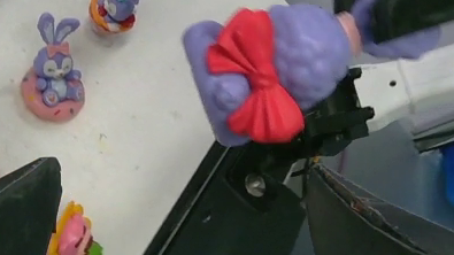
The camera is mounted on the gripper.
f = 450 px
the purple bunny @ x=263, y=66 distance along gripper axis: 20 mm.
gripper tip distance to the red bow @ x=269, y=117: 34 mm.
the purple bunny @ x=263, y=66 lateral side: Right.
